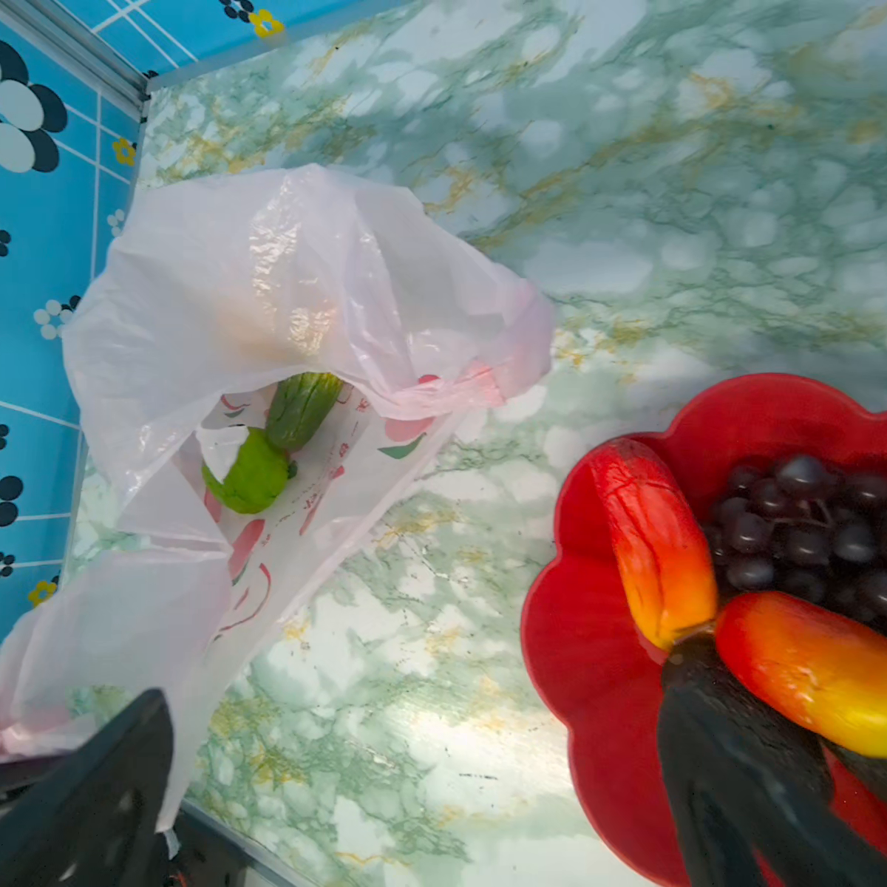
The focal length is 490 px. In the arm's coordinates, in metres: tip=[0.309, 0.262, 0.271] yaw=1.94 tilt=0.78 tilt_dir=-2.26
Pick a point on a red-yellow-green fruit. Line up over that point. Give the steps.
Red-yellow-green fruit: pixel (853, 685)
Spot straight below the gripper: (568, 601)
Gap right in the picture ≈ 0.113 m
Gap up in the picture ≈ -0.018 m
Picture right, in the arm's axes = (cos(yaw), sin(yaw)) = (cos(1.94), sin(1.94)) = (-0.361, 0.933)
Picture up, in the arm's axes = (-sin(yaw), cos(yaw)) = (-0.933, -0.361)
Move = gap right * picture right + gap up * picture up = 0.113 * (-0.361, 0.933) + (-0.018) * (-0.933, -0.361) = (-0.024, 0.112) m
New position = tip + move = (0.309, 0.262) + (-0.024, 0.112) = (0.285, 0.374) m
Distance to move = sqrt((-0.024)^2 + 0.112^2) = 0.115 m
Already lined up (within 0.02 m)? 0.115 >= 0.02, so no
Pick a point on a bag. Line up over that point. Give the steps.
Bag: pixel (271, 275)
Spot straight below the gripper: (568, 601)
Gap right in the picture ≈ -0.142 m
Gap up in the picture ≈ 0.174 m
Picture right, in the arm's axes = (cos(yaw), sin(yaw)) = (cos(1.94), sin(1.94)) = (-0.361, 0.933)
Picture up, in the arm's axes = (-sin(yaw), cos(yaw)) = (-0.933, -0.361)
Move = gap right * picture right + gap up * picture up = -0.142 * (-0.361, 0.933) + 0.174 * (-0.933, -0.361) = (-0.111, -0.195) m
New position = tip + move = (0.309, 0.262) + (-0.111, -0.195) = (0.198, 0.067) m
Distance to move = sqrt((-0.111)^2 + (-0.195)^2) = 0.224 m
Already lined up (within 0.02 m)? 0.224 >= 0.02, so no
